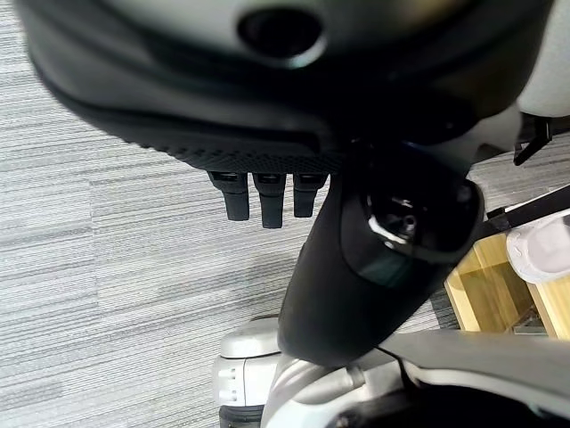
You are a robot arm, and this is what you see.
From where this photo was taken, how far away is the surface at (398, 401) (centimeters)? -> 7.3 cm, roughly.
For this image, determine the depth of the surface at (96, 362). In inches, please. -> Its depth is about 19.5 in.
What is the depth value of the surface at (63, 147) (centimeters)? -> I'd estimate 56.9 cm.
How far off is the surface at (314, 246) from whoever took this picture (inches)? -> Looks like 2.7 in.
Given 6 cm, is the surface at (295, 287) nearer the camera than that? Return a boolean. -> False
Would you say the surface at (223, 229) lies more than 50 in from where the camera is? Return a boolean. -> False
